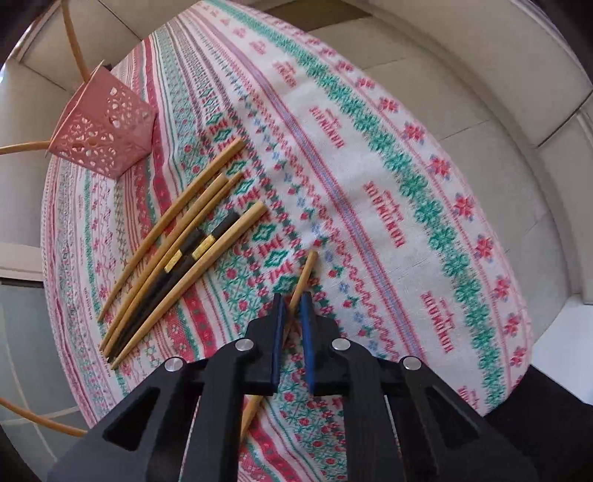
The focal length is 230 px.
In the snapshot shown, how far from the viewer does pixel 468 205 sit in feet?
0.35

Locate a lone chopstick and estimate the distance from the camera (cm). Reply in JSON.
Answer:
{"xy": [306, 269], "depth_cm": 12.6}

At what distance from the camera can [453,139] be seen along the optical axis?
0.40 m

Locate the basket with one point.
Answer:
[108,137]

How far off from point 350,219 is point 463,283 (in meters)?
0.08

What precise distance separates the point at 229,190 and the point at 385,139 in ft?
0.36

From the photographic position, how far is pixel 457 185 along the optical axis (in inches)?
4.37

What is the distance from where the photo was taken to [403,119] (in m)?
0.12

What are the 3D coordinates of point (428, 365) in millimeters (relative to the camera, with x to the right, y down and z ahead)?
(79, 69, 102)

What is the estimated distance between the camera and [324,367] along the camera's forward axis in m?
0.07

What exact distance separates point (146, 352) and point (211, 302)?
0.302 feet

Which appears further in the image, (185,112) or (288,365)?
(185,112)

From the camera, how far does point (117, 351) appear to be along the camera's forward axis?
0.16 meters

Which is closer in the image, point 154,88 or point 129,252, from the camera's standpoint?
point 129,252

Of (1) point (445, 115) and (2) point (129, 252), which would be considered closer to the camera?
(2) point (129, 252)

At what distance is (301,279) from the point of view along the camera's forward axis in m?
0.12

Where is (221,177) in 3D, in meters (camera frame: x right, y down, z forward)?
(-0.049, -0.046, 0.146)

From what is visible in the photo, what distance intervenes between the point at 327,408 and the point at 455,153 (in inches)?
21.72

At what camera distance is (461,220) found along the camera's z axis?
107 millimetres
